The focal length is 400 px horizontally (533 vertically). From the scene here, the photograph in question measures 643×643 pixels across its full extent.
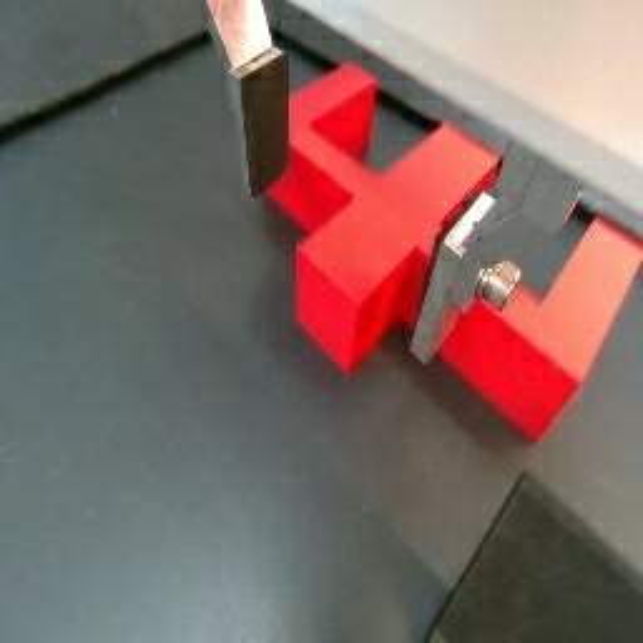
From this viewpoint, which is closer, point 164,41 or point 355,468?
point 355,468

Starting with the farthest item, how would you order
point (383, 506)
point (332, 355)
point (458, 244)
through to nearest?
point (332, 355)
point (383, 506)
point (458, 244)

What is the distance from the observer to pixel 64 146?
21.9cm

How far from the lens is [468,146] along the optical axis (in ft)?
0.595

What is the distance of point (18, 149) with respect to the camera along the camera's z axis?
0.216 metres

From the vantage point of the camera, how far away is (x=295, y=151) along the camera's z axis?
0.175m

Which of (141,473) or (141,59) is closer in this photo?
(141,473)

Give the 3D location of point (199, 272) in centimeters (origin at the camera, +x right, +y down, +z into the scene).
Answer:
(-5.1, -1.7, 17.6)

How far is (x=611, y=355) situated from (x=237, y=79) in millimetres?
170

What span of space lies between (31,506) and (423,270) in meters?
0.145

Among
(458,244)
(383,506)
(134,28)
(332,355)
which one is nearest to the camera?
(458,244)

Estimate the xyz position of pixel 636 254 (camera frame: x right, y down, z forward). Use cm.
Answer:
(12.3, -2.0, 14.8)

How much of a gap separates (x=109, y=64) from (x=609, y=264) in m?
0.279

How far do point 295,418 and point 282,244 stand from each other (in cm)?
7.0

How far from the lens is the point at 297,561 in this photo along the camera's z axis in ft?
0.391

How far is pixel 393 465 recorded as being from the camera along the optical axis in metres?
0.136

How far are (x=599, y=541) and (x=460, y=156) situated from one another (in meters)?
0.128

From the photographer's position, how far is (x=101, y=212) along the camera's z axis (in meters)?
0.193

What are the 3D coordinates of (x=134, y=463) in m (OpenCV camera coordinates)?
(-0.061, 0.035, 0.132)

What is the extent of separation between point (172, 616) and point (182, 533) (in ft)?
0.057

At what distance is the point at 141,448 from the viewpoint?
0.442ft

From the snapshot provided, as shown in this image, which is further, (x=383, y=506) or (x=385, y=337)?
(x=385, y=337)

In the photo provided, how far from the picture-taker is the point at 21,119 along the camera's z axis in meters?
0.221
